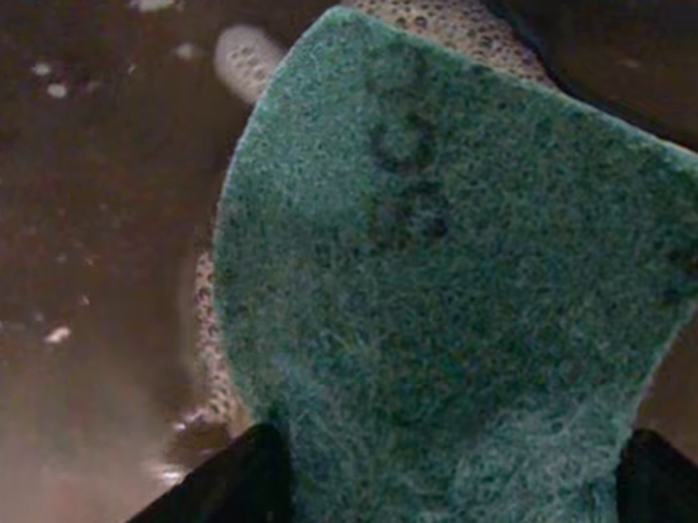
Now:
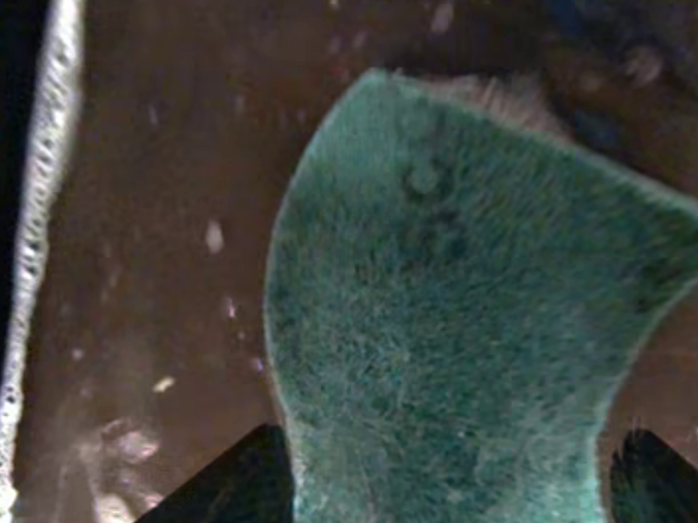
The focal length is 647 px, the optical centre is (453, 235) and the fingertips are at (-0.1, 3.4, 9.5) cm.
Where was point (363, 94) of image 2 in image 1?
[324, 33]
